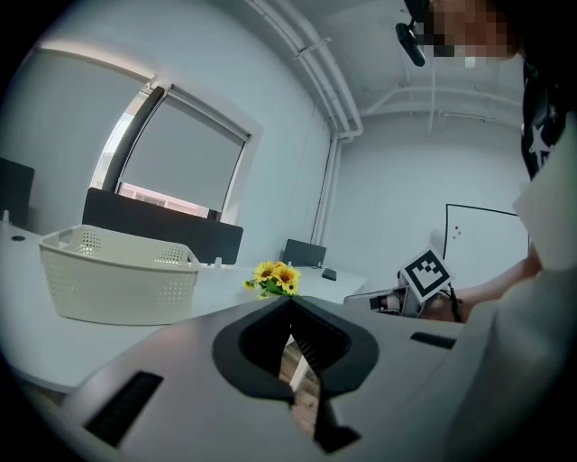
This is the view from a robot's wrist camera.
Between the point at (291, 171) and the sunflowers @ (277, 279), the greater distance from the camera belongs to the point at (291, 171).
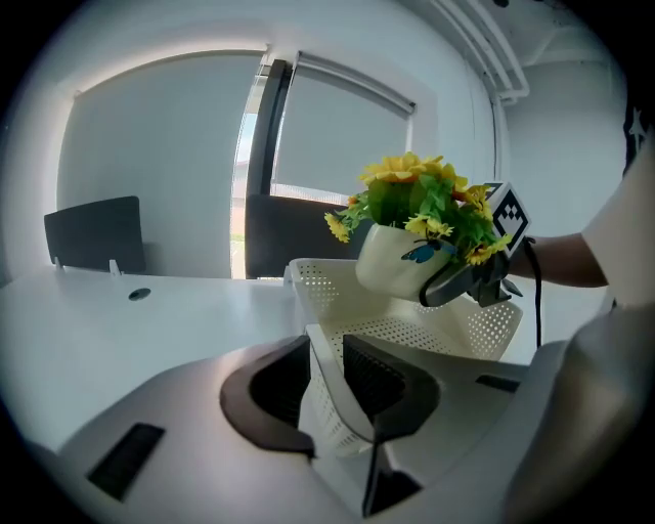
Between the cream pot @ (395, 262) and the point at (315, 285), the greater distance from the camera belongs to the point at (315, 285).
